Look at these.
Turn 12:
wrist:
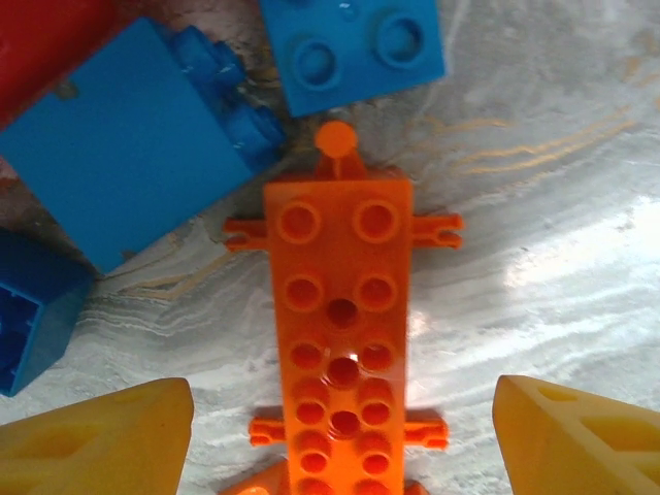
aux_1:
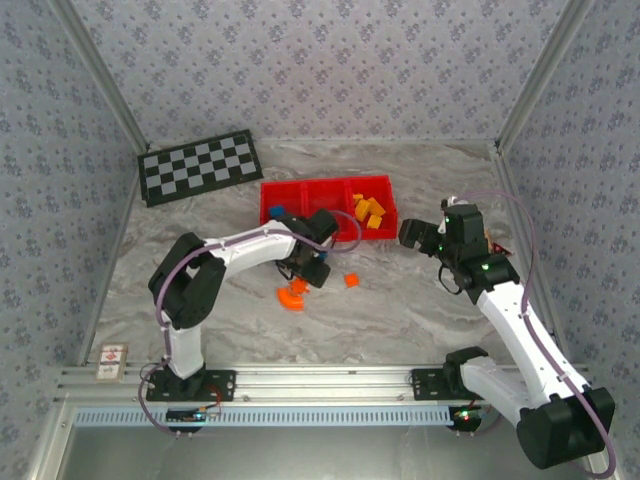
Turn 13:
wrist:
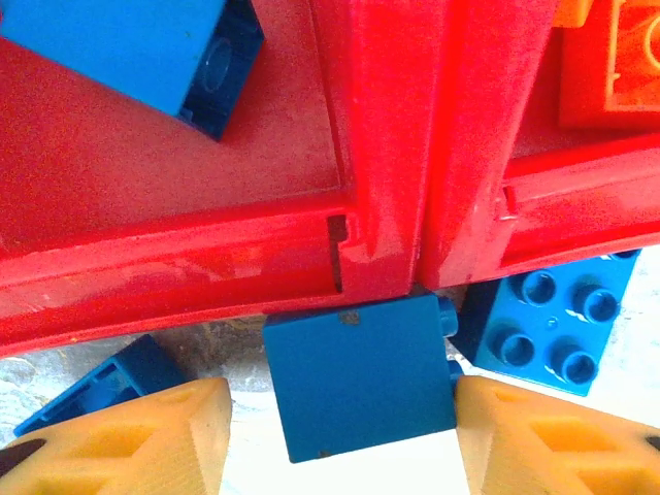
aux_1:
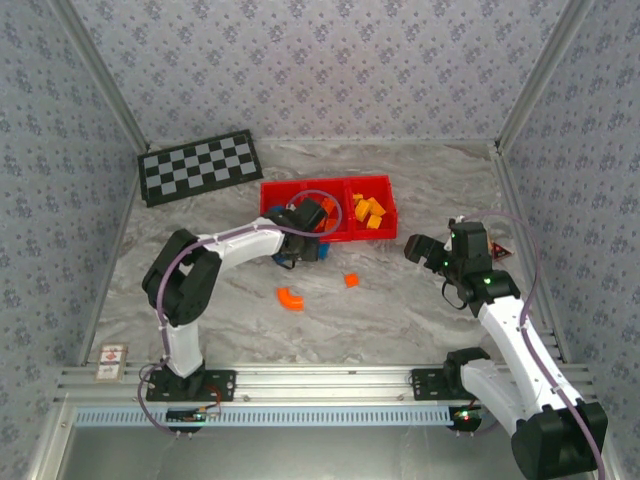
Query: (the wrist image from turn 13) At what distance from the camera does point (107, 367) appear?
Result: 9.6cm
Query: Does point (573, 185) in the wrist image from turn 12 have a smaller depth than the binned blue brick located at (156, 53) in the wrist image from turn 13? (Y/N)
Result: N
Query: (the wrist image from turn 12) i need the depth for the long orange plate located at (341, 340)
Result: 9.7cm
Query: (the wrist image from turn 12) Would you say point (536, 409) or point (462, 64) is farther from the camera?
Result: point (462, 64)
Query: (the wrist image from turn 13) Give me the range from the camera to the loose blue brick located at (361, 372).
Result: 8.8cm
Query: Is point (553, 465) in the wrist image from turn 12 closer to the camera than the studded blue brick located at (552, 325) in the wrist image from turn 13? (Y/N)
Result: Y
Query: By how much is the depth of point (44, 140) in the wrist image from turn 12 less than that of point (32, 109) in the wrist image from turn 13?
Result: 3.6cm
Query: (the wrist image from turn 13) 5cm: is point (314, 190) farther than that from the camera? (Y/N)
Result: Y
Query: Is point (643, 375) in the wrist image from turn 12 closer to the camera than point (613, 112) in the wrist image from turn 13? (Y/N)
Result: N
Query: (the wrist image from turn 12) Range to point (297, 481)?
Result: 11.2cm
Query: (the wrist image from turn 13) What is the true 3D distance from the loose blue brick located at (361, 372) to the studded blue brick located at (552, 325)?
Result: 5.0cm
